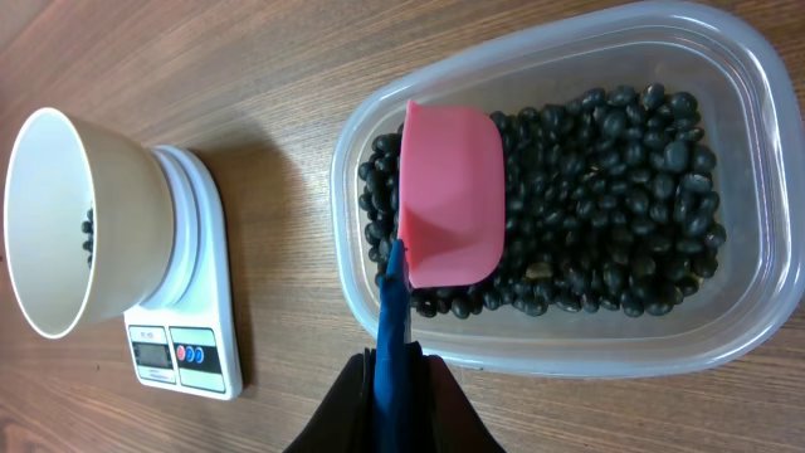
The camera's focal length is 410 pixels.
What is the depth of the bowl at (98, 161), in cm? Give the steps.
Real span ~ 13.5 cm
Opposite edges: (88, 123), (88, 322)
Apparent span = 322 - 123 = 199 px
Depth = focal length * real span / apparent span = 410 * 13.5 / 199 = 27.8 cm
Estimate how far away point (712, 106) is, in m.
0.136
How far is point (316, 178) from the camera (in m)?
0.291
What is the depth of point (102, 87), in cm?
46.0
